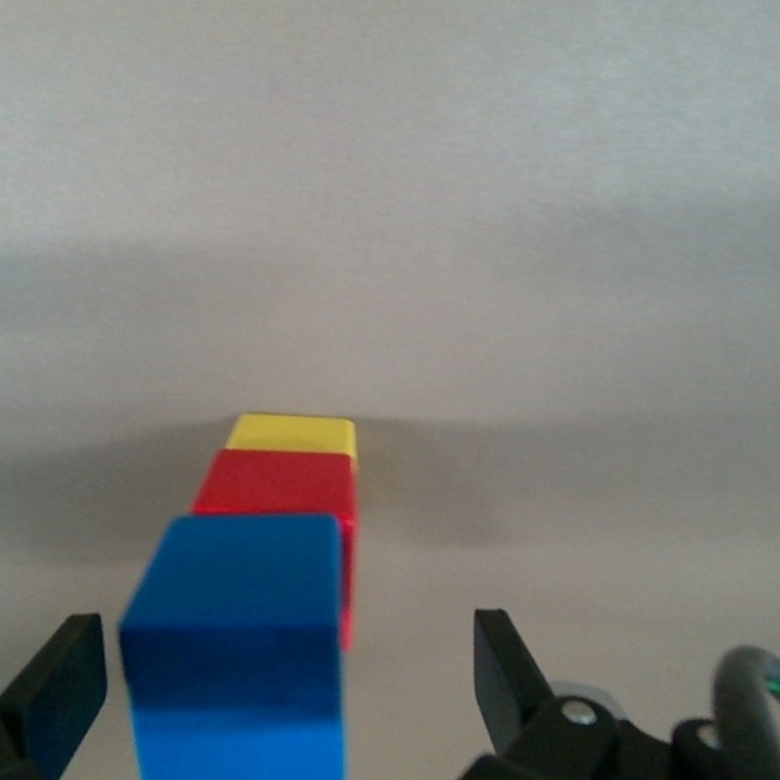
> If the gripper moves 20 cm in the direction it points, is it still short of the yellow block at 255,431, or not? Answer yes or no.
no
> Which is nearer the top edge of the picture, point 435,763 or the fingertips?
the fingertips
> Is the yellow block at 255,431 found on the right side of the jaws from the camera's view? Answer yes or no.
no
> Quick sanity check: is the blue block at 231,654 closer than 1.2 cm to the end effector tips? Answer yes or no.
no
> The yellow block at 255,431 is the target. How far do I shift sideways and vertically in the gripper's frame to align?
left: 1.9 cm / up: 3.3 cm
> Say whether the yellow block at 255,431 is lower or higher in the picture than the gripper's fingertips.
higher
